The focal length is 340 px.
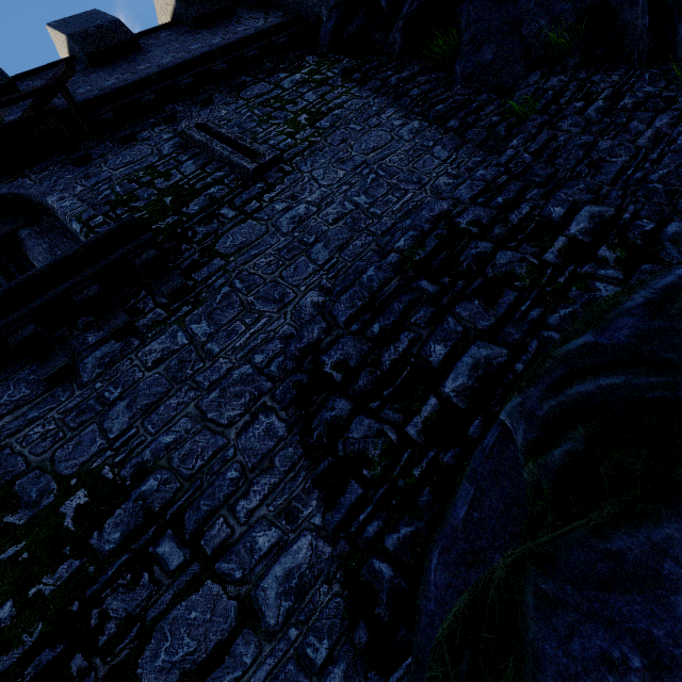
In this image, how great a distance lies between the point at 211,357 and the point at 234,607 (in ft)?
8.77

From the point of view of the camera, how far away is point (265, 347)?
4.47 meters

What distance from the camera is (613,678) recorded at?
1.07 m

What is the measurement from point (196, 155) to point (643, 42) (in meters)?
9.19

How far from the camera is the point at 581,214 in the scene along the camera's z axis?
470 centimetres

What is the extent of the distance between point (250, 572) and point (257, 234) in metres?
4.62

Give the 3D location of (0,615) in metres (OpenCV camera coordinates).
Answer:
(-3.08, 2.48, 3.09)

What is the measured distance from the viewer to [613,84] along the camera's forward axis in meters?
6.68

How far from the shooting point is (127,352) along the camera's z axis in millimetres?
4492

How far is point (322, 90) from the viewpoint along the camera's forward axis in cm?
815

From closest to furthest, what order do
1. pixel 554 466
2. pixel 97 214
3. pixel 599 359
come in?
pixel 599 359 < pixel 554 466 < pixel 97 214

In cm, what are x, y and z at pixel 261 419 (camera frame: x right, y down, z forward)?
(-93, 91, 397)

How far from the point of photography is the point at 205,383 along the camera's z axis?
167 inches

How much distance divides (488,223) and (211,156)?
5.43 metres

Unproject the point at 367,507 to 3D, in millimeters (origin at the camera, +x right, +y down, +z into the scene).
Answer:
(257, 1639, 3352)

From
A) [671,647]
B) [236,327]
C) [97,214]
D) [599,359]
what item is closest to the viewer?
[671,647]

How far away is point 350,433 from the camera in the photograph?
12.1 ft

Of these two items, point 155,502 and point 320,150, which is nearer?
point 155,502

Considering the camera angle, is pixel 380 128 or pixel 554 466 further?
pixel 380 128

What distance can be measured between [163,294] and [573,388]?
199 inches

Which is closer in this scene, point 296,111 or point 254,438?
point 254,438

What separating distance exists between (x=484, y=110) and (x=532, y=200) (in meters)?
3.33

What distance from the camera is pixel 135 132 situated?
7.36 m
